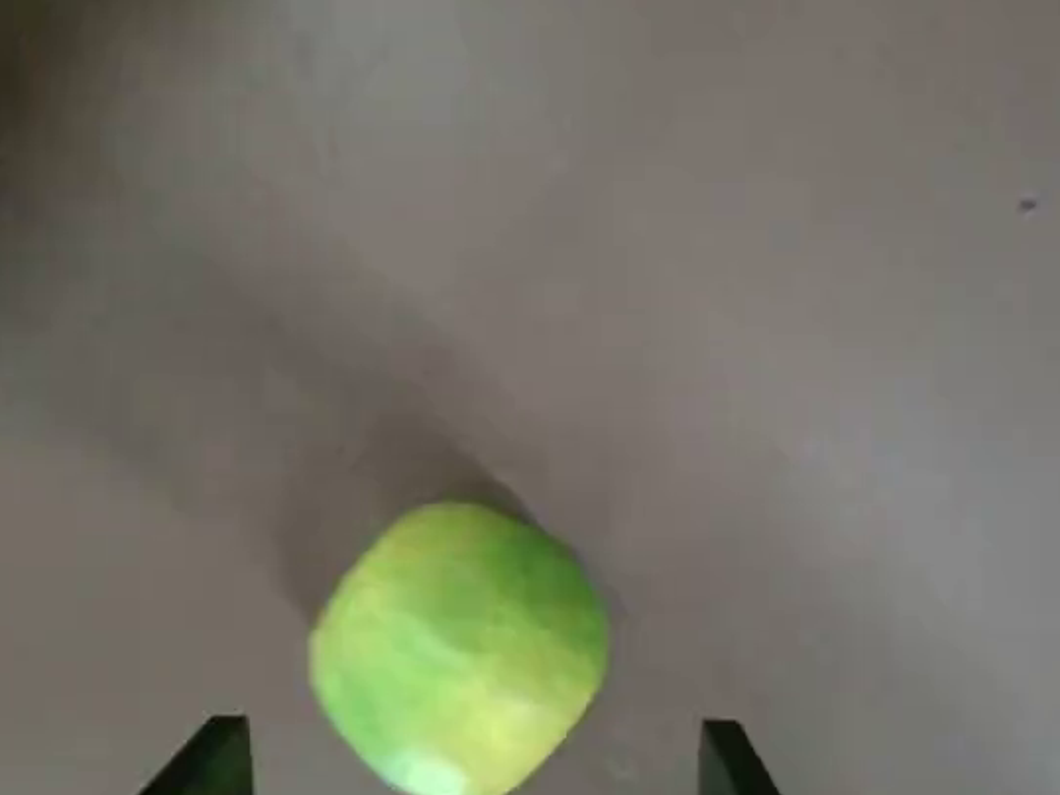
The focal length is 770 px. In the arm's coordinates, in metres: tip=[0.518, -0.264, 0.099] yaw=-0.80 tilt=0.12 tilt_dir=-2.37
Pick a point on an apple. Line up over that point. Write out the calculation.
Apple: pixel (459, 650)
Where the gripper would land: (489, 655)
Offset right in the image ≈ -0.008 m
Offset up in the image ≈ 0.001 m
Image right, in the arm's axes = (cos(yaw), sin(yaw)) = (cos(-0.80), sin(-0.80)) = (0.697, -0.717)
Image up, in the arm's axes = (-sin(yaw), cos(yaw)) = (0.717, 0.697)
Move = offset right × image right + offset up × image up = -0.008 × (0.697, -0.717) + 0.001 × (0.717, 0.697) = (-0.005, 0.006) m
Target = tip + move = (0.518, -0.264) + (-0.005, 0.006) = (0.513, -0.258) m
Length of the move = √((-0.005)² + 0.006²) = 0.008 m
Lined up before moving (within 0.02 m)? 0.008 < 0.02, so yes
